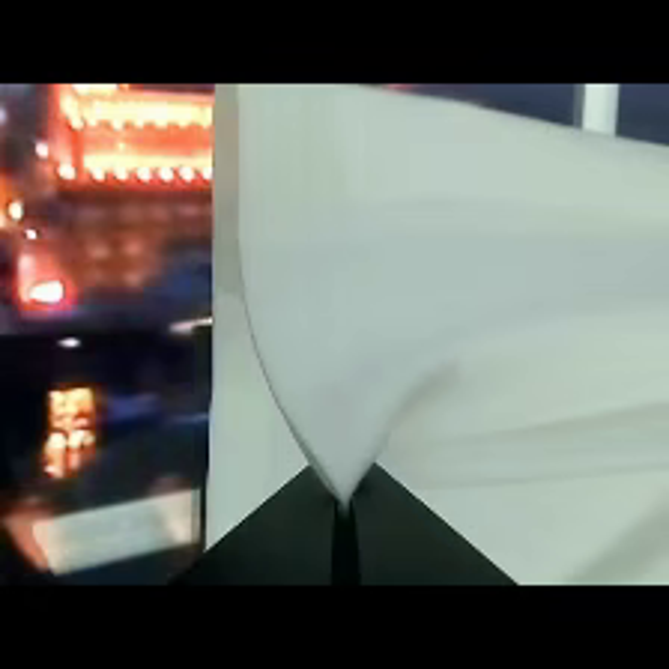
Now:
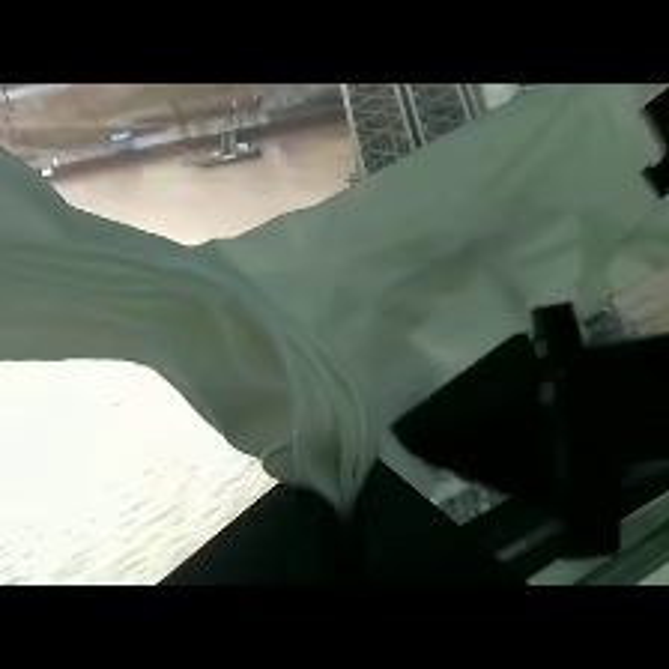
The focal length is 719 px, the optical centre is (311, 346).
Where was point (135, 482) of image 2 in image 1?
out of view
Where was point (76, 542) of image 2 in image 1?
out of view
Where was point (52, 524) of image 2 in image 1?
out of view
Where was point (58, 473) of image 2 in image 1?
out of view
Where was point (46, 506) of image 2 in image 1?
out of view
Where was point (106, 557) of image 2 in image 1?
out of view
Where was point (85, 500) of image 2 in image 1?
out of view
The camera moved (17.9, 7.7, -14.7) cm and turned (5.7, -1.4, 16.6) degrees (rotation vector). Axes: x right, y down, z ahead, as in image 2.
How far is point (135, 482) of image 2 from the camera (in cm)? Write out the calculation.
In image 1: out of view, so can't triangulate
Depth ≈ 40.7 cm
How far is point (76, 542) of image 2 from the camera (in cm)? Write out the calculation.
In image 1: out of view, so can't triangulate
Depth ≈ 39.3 cm
